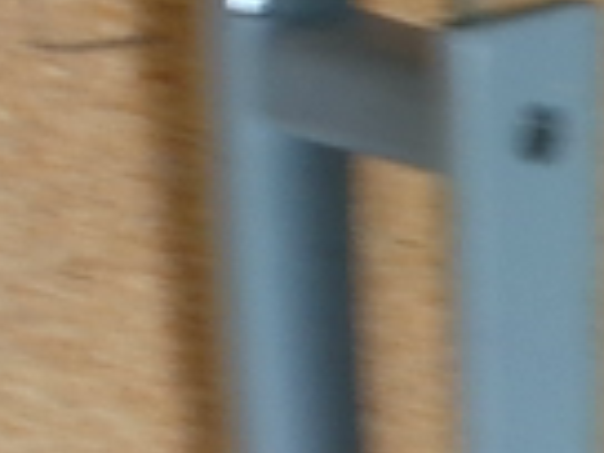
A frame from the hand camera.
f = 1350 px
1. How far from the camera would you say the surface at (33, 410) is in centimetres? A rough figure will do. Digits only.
20
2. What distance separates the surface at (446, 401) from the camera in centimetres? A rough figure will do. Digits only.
25
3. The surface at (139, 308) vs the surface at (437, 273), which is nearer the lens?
surface at (139, 308)
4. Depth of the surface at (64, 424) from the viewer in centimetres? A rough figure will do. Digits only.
20
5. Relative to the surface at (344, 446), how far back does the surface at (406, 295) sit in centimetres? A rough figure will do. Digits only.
4
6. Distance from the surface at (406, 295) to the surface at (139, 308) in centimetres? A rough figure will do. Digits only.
5
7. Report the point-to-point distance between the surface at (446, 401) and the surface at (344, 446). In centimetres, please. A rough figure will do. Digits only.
5
